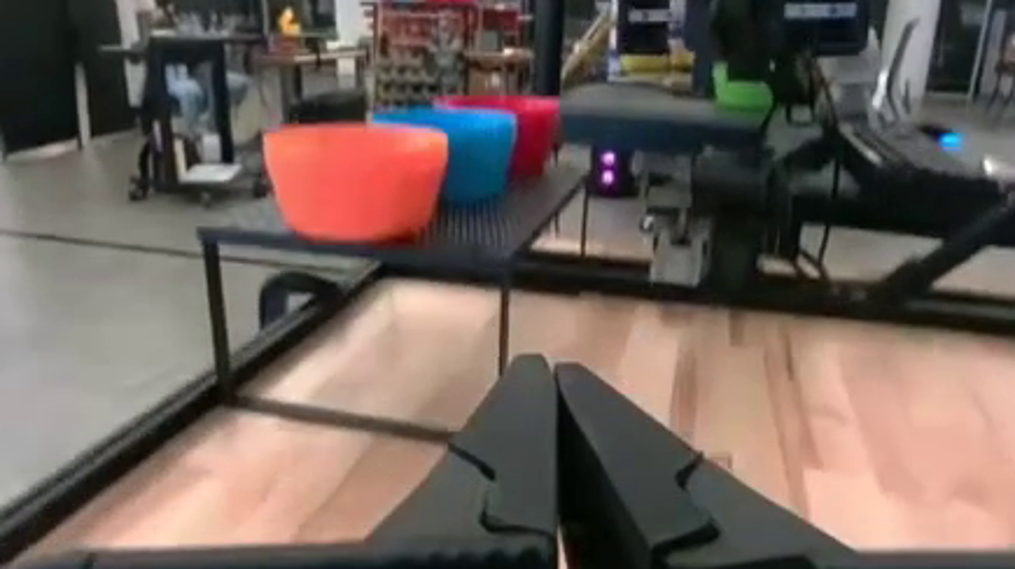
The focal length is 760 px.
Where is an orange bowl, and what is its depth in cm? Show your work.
Location: (353, 171)
Edges: (274, 183), (442, 183)
Size in pixels = 442 - 274 = 168 px
True size ≈ 11.2 cm
Depth = focal length × true size / size in pixels = 760 × 11.2 / 168 = 50.7 cm
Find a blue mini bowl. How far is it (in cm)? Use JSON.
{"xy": [481, 129], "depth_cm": 64.6}
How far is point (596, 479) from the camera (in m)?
0.079
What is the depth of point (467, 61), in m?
4.279
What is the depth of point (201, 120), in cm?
371.9
